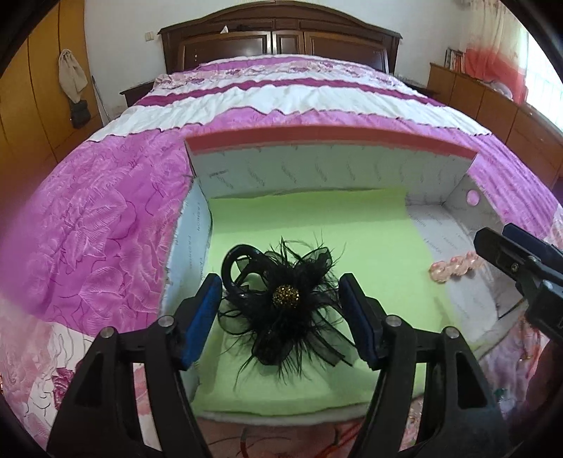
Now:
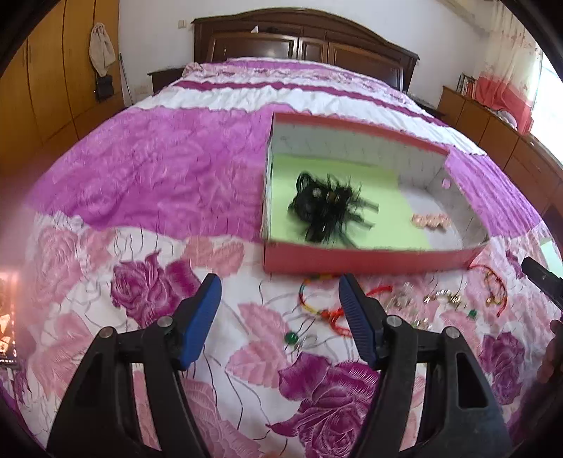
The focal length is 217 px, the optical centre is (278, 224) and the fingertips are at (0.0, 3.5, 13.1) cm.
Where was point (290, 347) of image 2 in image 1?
out of view
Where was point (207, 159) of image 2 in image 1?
[132, 215]
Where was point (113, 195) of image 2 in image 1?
[46, 276]
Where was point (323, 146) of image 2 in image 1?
[282, 173]
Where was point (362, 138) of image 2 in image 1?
[346, 150]
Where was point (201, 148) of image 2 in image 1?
[124, 199]
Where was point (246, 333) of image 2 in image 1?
out of view
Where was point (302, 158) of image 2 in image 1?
[253, 198]
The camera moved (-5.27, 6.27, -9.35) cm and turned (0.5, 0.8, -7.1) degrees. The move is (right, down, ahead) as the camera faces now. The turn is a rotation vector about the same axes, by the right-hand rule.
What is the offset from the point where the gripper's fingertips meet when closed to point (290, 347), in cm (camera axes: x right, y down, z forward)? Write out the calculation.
Match in image 1: out of view, so can't triangulate
Depth ≈ 13.8 cm
Right of the camera ≈ 0.9 cm
Down from the camera ≈ 8.8 cm
From the fingertips = (right, down, depth) - fingertips = (0.9, 8.8, 13.8) - (0.0, 3.5, 13.1) = (0.9, 5.3, 0.7) cm
Between the fingers? no
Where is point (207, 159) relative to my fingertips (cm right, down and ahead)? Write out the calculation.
Match in image 1: (132, 215)
Lens distortion: too large to triangulate
Depth ≈ 27.6 cm
Right of the camera ≈ -9.7 cm
Down from the camera ≈ -8.9 cm
From the fingertips = (right, down, depth) - fingertips = (-9.7, -8.9, 27.6) - (0.0, 3.5, 13.1) = (-9.7, -12.4, 14.5) cm
Between the fingers? no
